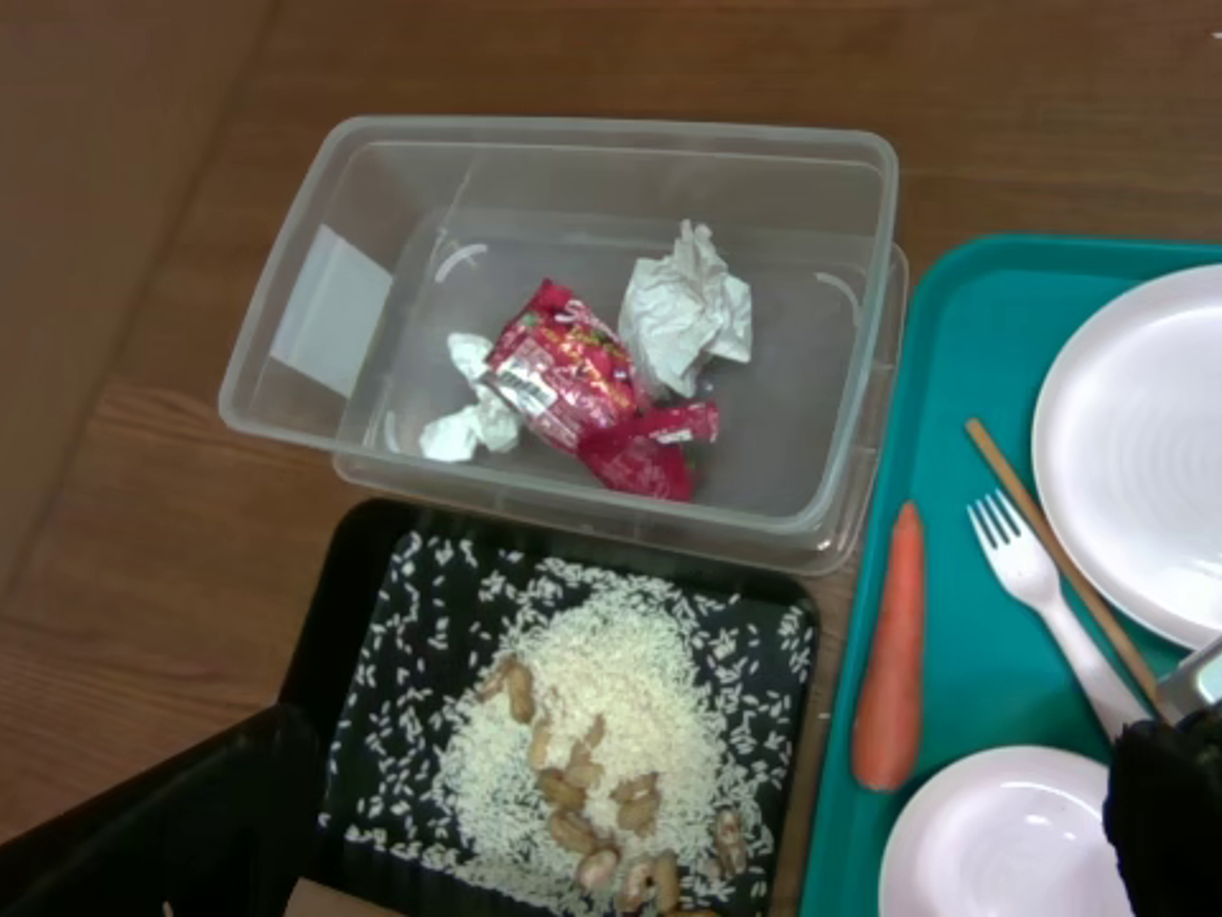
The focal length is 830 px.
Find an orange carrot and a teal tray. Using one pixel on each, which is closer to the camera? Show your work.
Orange carrot: pixel (887, 724), depth ≈ 36.0 cm
Teal tray: pixel (1011, 291), depth ≈ 43.1 cm
Compare the depths: 36.0 < 43.1
Closer: orange carrot
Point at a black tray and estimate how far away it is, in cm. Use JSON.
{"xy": [350, 867], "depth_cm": 42.6}
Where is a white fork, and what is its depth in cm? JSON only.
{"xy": [1017, 559], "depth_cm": 38.4}
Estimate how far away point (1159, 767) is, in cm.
8.6
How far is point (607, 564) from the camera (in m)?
0.44
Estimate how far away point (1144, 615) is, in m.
0.36
